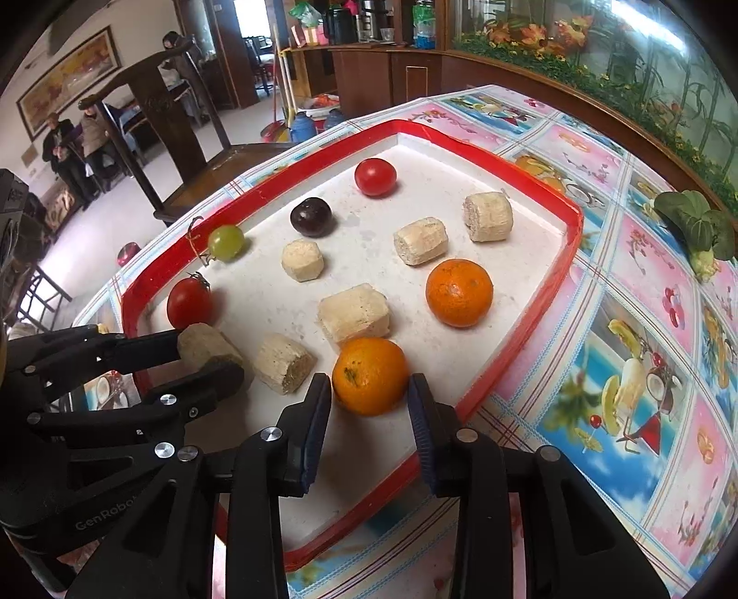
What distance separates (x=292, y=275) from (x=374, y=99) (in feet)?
4.712

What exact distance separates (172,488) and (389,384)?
0.086 metres

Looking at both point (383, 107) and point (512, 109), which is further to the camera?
point (383, 107)

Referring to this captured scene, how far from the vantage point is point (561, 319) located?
149 mm

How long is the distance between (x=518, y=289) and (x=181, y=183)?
8.140 feet

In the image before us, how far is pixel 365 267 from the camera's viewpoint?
174 millimetres

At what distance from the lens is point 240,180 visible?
0.228m

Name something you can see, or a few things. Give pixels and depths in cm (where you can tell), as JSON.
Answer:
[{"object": "green vegetable", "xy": [697, 226]}, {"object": "red-rimmed white tray", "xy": [521, 332], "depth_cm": 12.2}, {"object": "orange", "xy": [370, 373], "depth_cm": 10.8}]

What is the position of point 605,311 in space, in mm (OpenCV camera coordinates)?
(168, 3, 147)

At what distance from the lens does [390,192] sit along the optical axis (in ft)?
0.693

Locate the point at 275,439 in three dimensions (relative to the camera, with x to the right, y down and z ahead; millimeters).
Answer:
(-26, 38, 73)

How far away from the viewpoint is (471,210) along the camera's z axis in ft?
0.550

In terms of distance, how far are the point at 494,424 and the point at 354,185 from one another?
0.201 metres

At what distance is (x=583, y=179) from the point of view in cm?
23.0

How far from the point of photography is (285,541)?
3.79 inches

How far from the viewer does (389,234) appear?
7.37 inches

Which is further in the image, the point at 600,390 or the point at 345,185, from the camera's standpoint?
the point at 345,185

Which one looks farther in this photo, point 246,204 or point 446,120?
point 446,120
